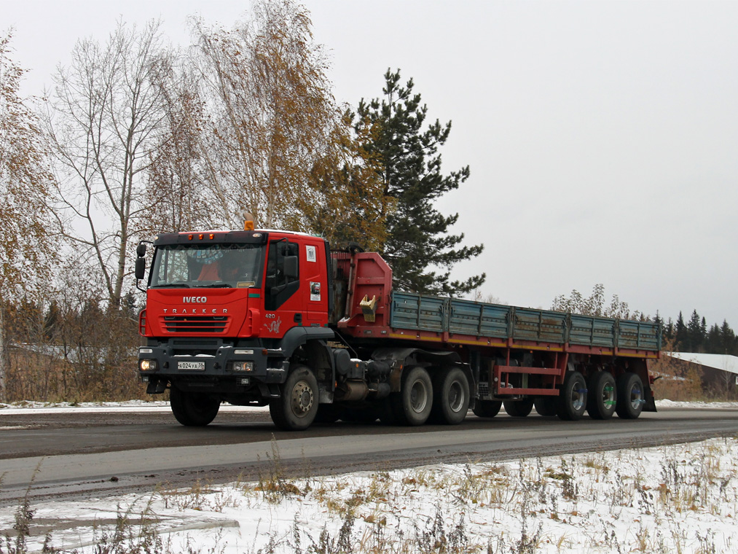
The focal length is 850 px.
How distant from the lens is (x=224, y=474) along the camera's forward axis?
8.79 meters

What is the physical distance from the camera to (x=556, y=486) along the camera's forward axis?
919 cm

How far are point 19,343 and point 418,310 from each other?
14.3 m

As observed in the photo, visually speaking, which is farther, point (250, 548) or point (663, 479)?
point (663, 479)

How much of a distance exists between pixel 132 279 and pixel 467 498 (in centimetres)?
2314

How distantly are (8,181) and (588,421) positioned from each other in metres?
19.0

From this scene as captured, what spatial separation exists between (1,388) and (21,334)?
6.43ft

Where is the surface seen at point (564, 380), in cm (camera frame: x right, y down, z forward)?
(465, 245, 2001)

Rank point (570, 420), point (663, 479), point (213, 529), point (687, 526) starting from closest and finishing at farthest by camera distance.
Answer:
point (213, 529)
point (687, 526)
point (663, 479)
point (570, 420)

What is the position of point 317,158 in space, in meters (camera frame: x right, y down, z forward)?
(-1.87, -4.29, 30.75)

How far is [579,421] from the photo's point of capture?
20.0m

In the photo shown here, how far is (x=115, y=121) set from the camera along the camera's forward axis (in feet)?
108

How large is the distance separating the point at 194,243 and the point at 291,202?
16.5 metres

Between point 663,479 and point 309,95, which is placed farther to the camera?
point 309,95

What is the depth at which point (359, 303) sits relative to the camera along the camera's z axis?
15562 millimetres

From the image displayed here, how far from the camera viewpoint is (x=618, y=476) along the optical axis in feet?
32.1

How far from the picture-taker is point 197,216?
30.4 m

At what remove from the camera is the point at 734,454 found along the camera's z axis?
1338 centimetres

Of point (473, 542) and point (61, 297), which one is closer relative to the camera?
point (473, 542)

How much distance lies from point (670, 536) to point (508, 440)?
19.0 feet

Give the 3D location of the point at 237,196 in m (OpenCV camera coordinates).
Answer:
(-4.78, -2.92, 30.82)

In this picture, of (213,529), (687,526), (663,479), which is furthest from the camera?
(663,479)

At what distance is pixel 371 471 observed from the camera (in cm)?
920
